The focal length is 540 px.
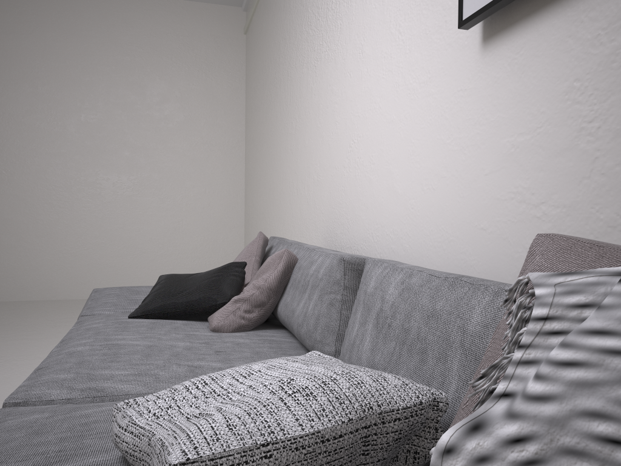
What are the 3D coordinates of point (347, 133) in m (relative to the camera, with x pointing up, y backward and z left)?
(0.47, -2.51, -0.07)

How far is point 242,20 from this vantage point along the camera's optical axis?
19.7 feet

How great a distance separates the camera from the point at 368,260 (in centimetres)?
140

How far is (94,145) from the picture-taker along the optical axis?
560 cm

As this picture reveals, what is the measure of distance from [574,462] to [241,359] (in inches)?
50.4

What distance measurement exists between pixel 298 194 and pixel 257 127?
191cm

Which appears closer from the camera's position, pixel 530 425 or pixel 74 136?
pixel 530 425

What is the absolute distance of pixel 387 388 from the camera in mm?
743

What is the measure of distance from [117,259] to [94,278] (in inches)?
11.9

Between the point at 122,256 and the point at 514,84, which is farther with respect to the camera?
the point at 122,256

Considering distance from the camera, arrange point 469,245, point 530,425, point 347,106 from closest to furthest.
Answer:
point 530,425 < point 469,245 < point 347,106

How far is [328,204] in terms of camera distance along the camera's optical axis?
2.79 m

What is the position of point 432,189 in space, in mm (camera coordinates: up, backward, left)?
(140, -1683, -314)

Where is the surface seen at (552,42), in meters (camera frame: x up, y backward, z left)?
(0.41, -1.15, -0.47)

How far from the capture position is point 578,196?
108cm

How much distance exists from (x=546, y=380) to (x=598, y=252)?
0.54 ft

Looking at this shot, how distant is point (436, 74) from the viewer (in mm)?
1655

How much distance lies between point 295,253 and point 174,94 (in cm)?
434

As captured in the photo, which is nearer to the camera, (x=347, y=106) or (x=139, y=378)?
(x=139, y=378)

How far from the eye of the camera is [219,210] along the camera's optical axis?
5.99 m

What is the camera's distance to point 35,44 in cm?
542

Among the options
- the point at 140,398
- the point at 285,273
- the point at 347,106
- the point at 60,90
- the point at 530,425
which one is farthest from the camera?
the point at 60,90

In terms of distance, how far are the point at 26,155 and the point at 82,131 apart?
0.58 meters
